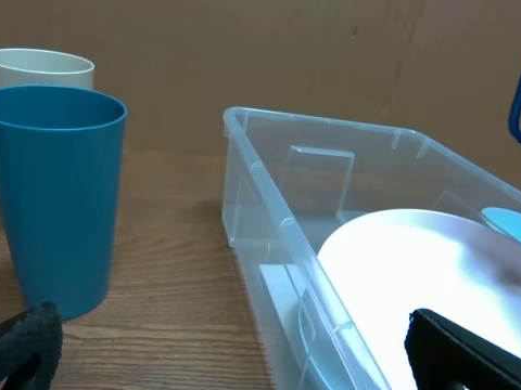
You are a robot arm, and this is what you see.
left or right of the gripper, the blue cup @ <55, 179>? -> left
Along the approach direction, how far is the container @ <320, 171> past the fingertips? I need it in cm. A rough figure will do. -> roughly 37 centimeters
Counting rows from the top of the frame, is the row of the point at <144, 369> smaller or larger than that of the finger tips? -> larger
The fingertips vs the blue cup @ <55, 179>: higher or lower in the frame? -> lower
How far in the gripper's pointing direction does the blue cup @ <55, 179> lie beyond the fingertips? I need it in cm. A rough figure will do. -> roughly 12 centimeters
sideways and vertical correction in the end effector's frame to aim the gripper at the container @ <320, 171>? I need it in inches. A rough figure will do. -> 4 inches right, 4 inches down
